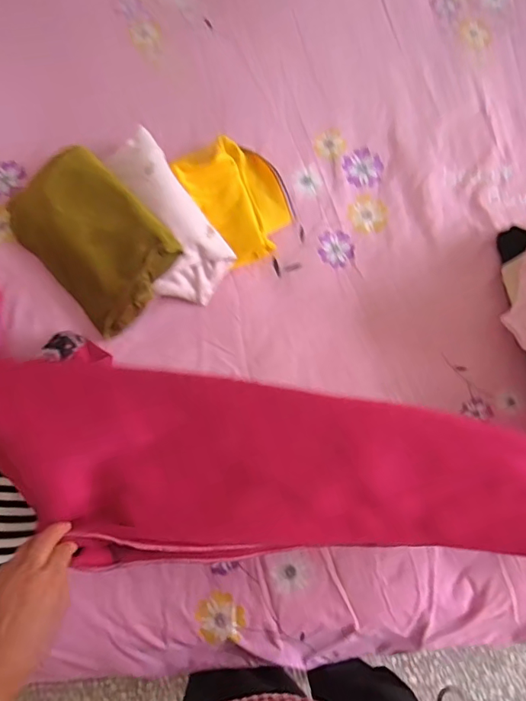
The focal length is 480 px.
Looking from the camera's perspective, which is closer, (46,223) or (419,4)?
(46,223)

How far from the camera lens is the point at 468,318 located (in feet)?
2.46

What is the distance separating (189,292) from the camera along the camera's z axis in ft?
2.42

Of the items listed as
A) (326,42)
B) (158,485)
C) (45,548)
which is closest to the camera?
(45,548)

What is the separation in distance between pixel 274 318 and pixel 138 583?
423 mm

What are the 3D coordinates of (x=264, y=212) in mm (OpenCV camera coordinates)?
(2, -219, 767)

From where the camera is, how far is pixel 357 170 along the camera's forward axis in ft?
2.66

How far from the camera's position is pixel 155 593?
0.66 metres

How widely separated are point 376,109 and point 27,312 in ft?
2.20

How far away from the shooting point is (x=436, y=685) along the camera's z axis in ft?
3.50

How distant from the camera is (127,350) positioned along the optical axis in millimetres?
738

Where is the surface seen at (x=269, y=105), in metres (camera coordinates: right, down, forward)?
(0.011, -0.415, 0.816)

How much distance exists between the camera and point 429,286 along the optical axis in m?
0.77

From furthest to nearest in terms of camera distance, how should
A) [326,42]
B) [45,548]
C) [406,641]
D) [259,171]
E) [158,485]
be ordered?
[326,42], [259,171], [406,641], [158,485], [45,548]

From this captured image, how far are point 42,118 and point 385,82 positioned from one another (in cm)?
60.4

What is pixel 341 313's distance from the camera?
2.475ft

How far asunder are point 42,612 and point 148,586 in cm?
22.7

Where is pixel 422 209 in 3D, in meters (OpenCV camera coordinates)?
(0.263, -0.233, 0.794)

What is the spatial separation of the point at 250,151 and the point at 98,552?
0.62 m

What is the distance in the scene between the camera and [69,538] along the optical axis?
0.53 m

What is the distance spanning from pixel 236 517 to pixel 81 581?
26.6cm

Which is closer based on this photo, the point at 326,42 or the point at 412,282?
the point at 412,282

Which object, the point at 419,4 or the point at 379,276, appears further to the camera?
the point at 419,4
